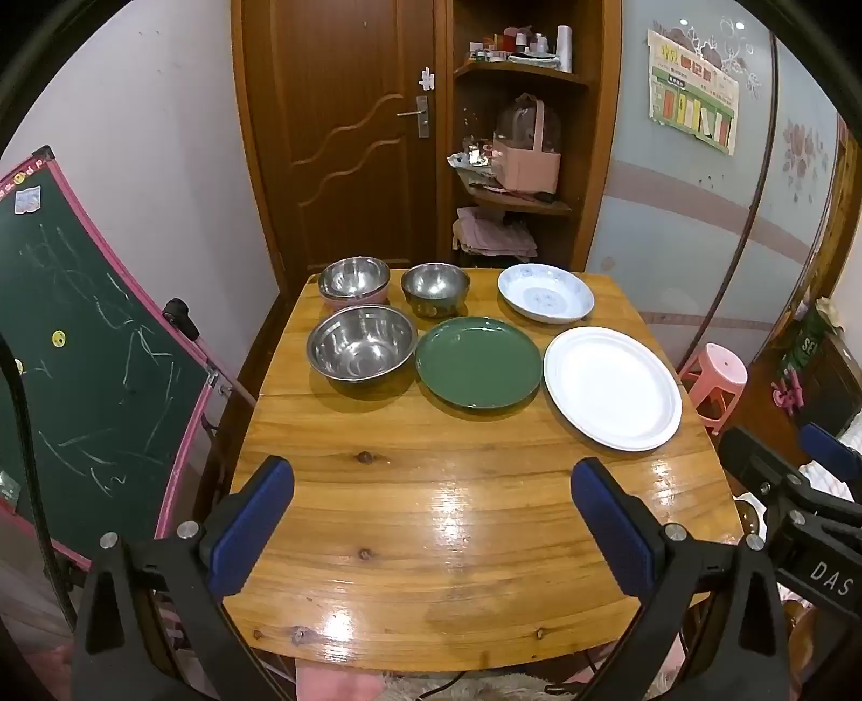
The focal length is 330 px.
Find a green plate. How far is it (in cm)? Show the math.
Position in the image: (477, 361)
Endpoints: (416, 364), (542, 364)
Size in pixels = 542 − 416 = 126 px
True size ≈ 17.7 cm
Distance from the camera = focal length × true size ÷ size in pixels = 330 × 17.7 ÷ 126 = 46.4 cm
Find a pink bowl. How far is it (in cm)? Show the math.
Position in the image: (354, 280)
Endpoints: (318, 287), (390, 277)
Size in pixels = √((390 − 318)² + (287 − 277)²) = 73 px
True size ≈ 12.0 cm
Distance from the camera = focal length × true size ÷ size in pixels = 330 × 12.0 ÷ 73 = 54.2 cm
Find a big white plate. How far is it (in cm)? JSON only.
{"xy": [611, 386], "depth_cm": 43.5}
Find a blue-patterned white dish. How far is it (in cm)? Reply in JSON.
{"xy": [546, 293], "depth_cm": 58.6}
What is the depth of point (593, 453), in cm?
36.4
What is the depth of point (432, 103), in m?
1.044
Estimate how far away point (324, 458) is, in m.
0.370
